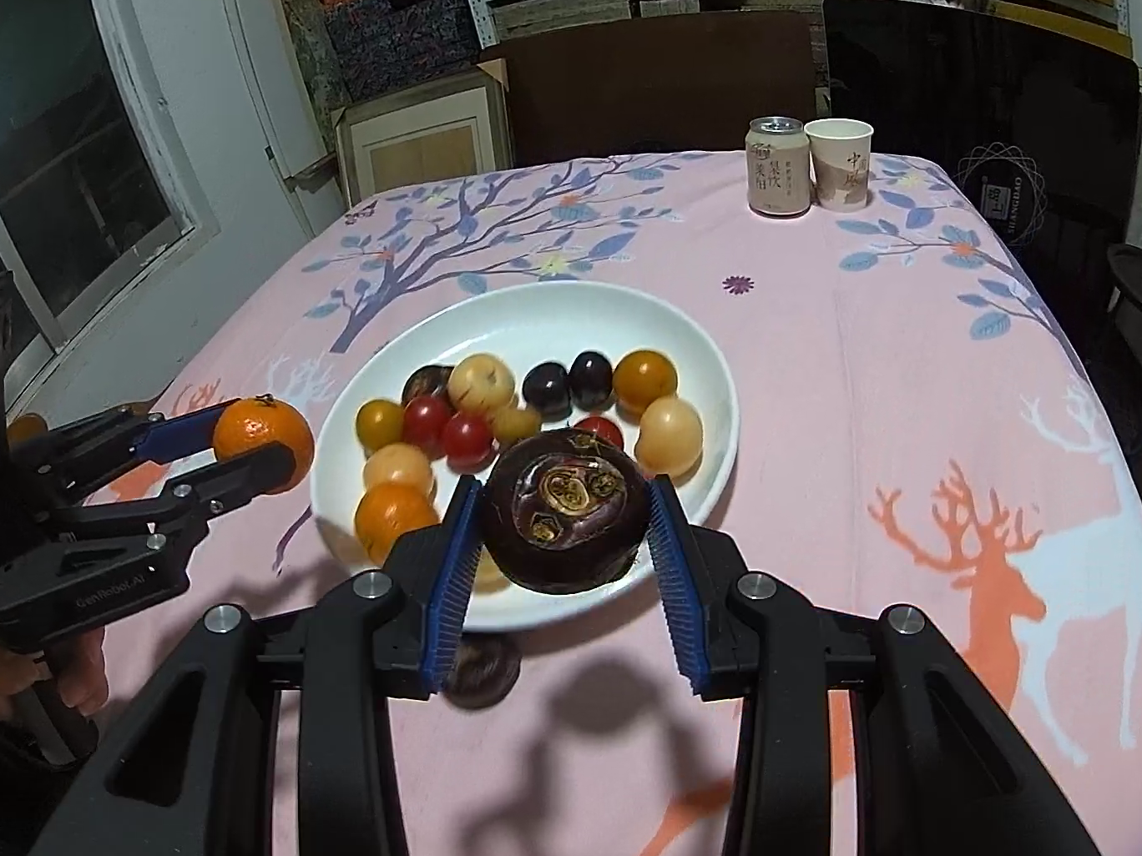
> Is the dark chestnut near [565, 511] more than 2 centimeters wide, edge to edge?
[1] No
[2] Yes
[2]
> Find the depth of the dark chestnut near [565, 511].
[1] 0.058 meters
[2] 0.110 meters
[2]
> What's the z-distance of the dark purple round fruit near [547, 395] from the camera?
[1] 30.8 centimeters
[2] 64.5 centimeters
[1]
